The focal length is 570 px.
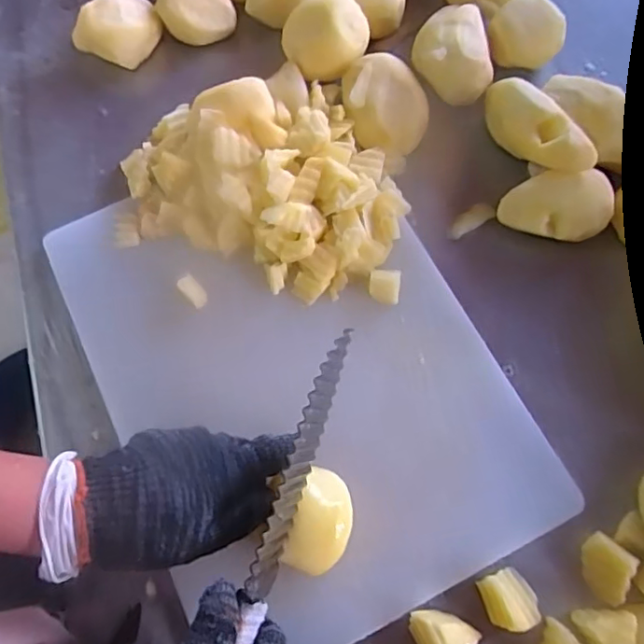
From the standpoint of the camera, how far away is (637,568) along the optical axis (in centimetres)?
34.0

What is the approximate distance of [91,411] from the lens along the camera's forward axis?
41.7cm

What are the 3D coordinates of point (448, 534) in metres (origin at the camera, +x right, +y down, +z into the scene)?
(0.079, 0.133, 0.358)

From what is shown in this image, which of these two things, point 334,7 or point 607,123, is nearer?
point 607,123

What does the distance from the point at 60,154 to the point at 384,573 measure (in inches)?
16.19

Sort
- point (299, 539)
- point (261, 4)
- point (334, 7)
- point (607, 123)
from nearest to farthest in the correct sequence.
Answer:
point (299, 539)
point (607, 123)
point (334, 7)
point (261, 4)

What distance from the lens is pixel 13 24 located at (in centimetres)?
52.4

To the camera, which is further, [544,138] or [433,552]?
[544,138]

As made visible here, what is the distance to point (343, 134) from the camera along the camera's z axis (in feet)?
1.438

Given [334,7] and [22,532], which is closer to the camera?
[22,532]

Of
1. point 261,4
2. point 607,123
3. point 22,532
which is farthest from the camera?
point 261,4

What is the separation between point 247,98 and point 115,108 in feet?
0.479

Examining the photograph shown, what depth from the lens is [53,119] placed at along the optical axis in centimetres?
48.9

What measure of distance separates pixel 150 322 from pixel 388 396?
0.611ft

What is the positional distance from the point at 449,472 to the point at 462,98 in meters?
0.288

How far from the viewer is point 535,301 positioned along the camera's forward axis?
0.423 meters

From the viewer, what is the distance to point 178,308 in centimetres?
43.0

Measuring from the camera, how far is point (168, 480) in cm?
29.5

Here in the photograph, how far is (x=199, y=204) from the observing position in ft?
1.420

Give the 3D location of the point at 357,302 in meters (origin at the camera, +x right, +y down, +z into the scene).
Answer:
(0.026, -0.014, 0.410)

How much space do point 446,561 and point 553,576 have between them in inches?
2.82

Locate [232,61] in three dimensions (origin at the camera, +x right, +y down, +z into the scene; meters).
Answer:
(-0.080, -0.233, 0.510)

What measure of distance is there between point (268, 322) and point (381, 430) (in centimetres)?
11.4
